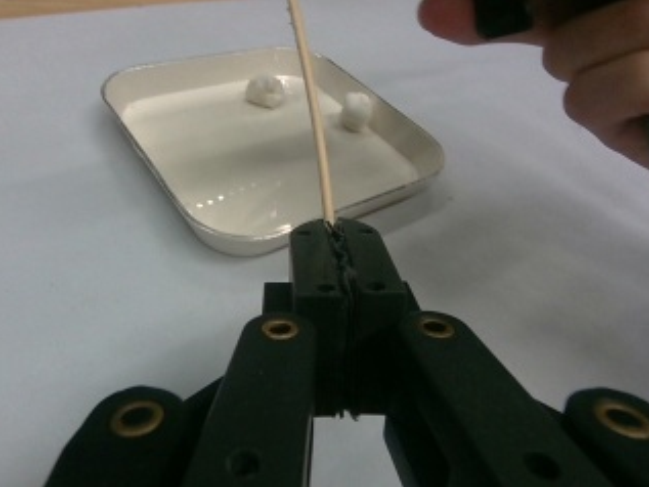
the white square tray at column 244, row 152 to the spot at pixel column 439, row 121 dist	14.3 cm
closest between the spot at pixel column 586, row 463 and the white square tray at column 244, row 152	the spot at pixel column 586, row 463
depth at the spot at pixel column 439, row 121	31.0 cm
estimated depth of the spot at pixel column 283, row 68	30.6 cm
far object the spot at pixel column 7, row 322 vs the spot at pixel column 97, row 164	the spot at pixel column 97, row 164
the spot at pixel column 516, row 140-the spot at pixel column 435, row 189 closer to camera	the spot at pixel column 435, row 189
